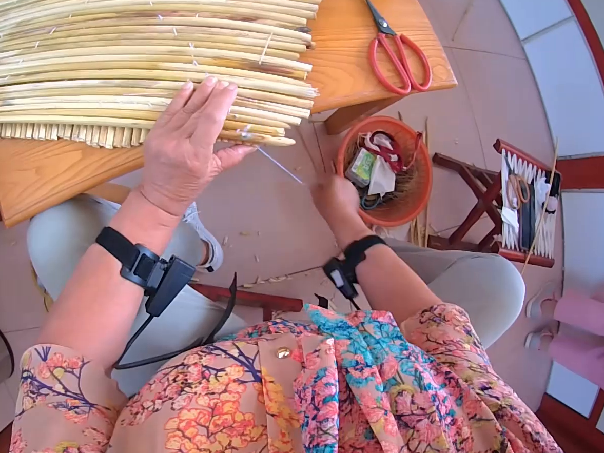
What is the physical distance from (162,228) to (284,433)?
0.719ft

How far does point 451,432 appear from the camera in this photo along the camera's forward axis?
0.538 ft

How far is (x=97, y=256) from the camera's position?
0.829 feet

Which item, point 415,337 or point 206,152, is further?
point 415,337

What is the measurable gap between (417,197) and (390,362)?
654 millimetres

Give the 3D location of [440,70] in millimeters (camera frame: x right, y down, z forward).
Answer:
(203, -216, 374)

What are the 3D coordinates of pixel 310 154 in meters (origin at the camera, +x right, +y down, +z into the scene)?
(0.023, -0.183, 0.797)

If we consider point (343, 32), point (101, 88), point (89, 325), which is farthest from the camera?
point (343, 32)

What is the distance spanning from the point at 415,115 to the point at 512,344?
1.061 meters

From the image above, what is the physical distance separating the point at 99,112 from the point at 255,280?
1.939 feet

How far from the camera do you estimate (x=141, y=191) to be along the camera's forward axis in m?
0.286

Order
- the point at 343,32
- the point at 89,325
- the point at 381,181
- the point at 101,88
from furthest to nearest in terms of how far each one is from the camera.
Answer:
the point at 381,181, the point at 343,32, the point at 101,88, the point at 89,325

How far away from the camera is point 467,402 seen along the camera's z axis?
0.617ft

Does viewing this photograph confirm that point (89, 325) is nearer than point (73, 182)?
Yes

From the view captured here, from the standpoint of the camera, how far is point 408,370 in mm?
211

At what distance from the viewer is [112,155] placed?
28.5 centimetres

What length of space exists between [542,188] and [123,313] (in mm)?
950

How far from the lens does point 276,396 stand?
0.199 metres

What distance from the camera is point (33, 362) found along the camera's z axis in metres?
0.176

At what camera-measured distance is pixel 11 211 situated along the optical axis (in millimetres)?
257

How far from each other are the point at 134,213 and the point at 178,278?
0.087 meters

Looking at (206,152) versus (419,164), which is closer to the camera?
(206,152)

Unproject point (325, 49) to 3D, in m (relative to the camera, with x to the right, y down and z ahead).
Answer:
(0.035, -0.207, 0.329)
